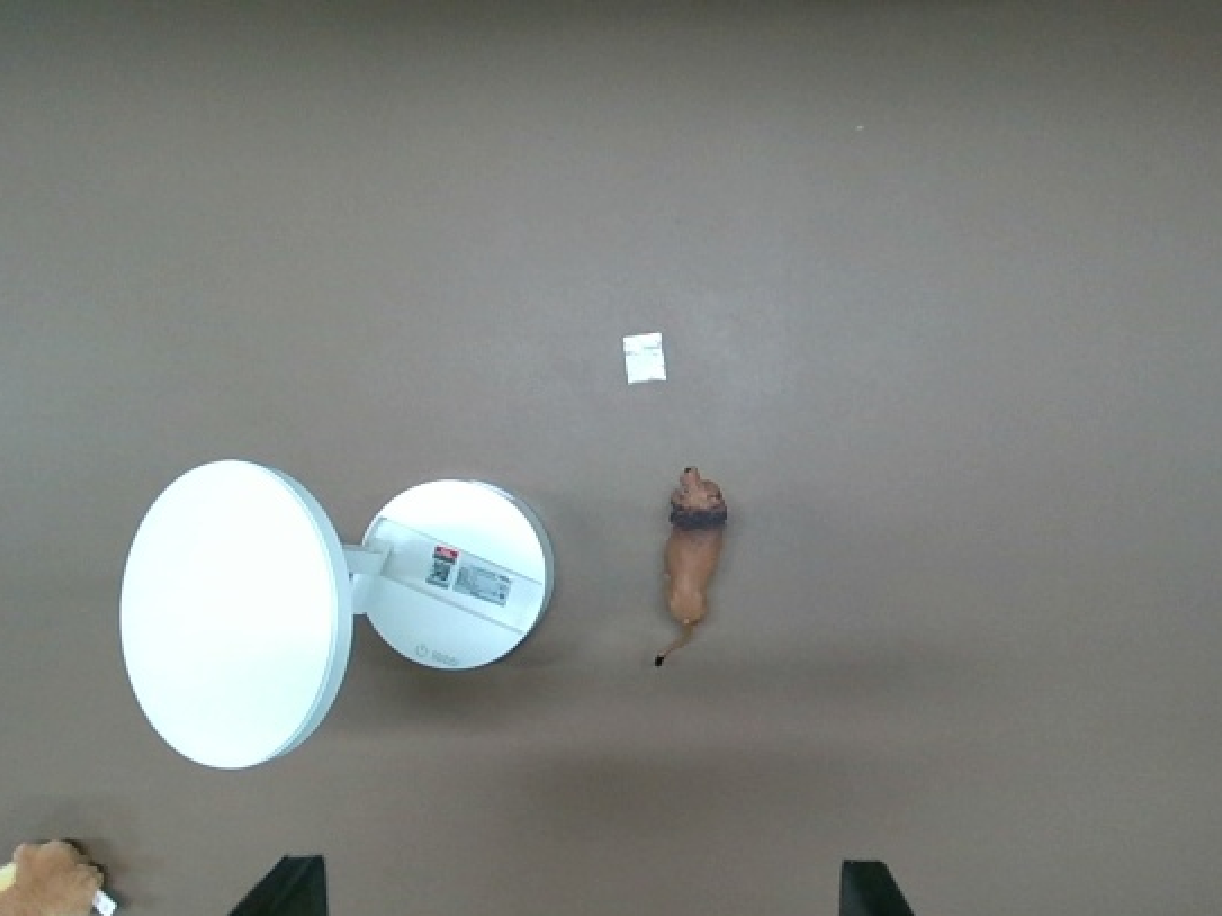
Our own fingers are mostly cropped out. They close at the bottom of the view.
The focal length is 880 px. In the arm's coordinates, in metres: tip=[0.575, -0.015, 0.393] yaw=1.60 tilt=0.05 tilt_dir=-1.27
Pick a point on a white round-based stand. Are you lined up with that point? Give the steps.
White round-based stand: pixel (241, 595)
Spot straight below the gripper: (656, 583)
Offset right in the picture: about -0.145 m
Offset up in the picture: about 0.033 m
Picture right, in the arm's axes = (cos(yaw), sin(yaw)) = (cos(1.60), sin(1.60)) = (-0.029, 1.000)
Picture up, in the arm's axes = (-sin(yaw), cos(yaw)) = (-1.000, -0.029)
Move = offset right * picture right + offset up * picture up = -0.145 * (-0.029, 1.000) + 0.033 * (-1.000, -0.029) = (-0.029, -0.146) m
Target = tip + move = (0.575, -0.015) + (-0.029, -0.146) = (0.546, -0.161) m
Length of the move = sqrt((-0.029)^2 + (-0.146)^2) = 0.149 m
Lined up (within 0.02 m)? 0.149 >= 0.02, so no
